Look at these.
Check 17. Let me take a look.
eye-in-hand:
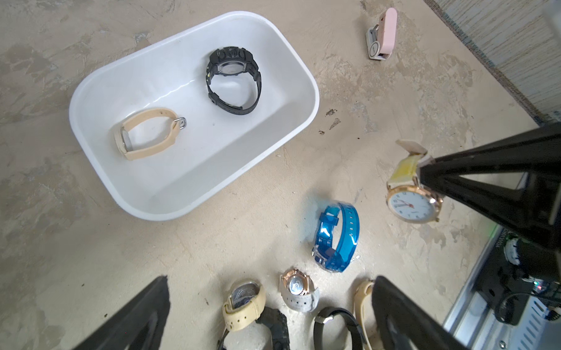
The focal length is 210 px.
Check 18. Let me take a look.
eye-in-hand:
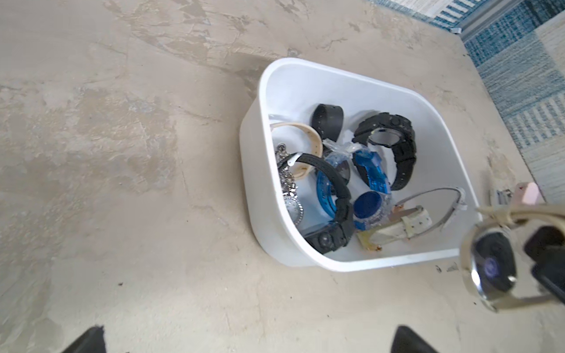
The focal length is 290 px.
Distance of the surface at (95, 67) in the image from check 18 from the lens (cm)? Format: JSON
{"answer_cm": 22.0}
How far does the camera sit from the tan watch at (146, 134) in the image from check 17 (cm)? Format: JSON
{"answer_cm": 25.0}
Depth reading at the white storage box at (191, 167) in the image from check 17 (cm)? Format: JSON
{"answer_cm": 25.6}
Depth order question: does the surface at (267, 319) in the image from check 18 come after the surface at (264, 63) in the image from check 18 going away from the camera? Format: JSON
{"answer": false}
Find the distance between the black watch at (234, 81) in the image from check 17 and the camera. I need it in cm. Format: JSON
{"answer_cm": 29.3}
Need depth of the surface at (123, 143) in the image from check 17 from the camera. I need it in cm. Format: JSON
{"answer_cm": 21.6}
